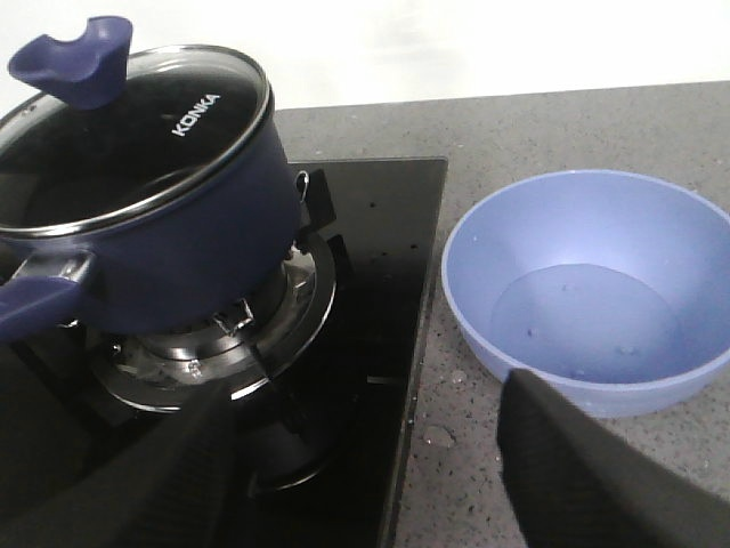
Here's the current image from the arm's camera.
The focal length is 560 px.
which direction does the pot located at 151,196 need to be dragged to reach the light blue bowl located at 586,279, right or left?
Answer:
Right
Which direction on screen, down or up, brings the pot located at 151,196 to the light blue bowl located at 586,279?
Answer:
Down
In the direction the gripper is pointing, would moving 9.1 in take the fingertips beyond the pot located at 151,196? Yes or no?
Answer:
Yes
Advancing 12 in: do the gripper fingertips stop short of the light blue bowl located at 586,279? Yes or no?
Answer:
No
